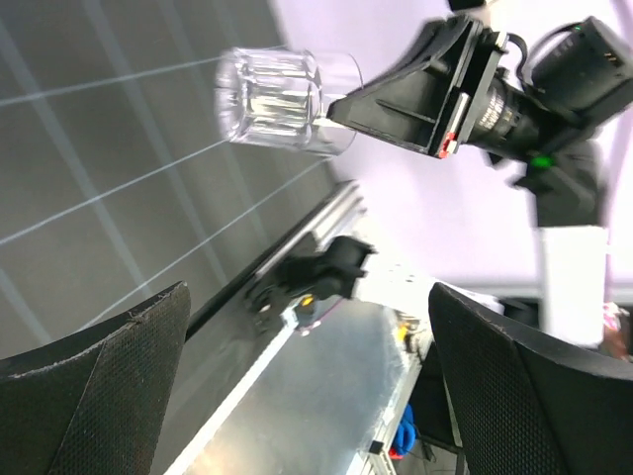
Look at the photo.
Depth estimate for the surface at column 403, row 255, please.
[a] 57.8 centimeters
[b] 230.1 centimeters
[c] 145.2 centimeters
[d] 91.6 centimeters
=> [d]
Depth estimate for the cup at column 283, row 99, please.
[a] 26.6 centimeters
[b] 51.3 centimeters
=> [a]
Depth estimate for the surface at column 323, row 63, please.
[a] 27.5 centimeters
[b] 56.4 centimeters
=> [a]
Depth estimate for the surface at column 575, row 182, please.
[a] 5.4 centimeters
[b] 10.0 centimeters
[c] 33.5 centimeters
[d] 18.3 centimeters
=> [c]
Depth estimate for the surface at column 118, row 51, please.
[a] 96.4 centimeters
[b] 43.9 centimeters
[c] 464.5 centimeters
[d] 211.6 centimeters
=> [b]
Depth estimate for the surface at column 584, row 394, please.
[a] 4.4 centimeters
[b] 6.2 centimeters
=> [b]
